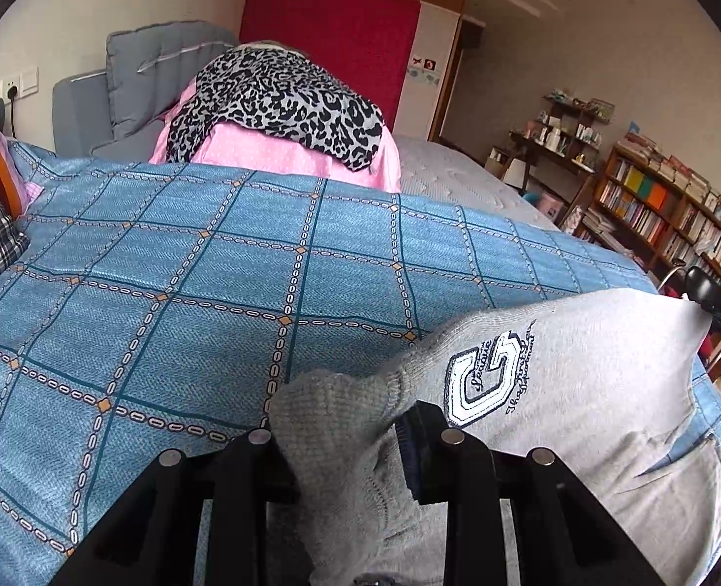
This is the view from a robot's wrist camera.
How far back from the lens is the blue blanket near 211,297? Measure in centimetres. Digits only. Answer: 28.0
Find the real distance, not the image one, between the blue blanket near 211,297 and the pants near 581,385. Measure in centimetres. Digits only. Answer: 35.2
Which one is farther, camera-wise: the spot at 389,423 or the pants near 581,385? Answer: pants near 581,385
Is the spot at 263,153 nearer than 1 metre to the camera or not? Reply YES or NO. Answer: YES
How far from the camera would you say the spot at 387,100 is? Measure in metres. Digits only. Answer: 2.788
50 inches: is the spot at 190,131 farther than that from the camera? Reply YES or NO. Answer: NO
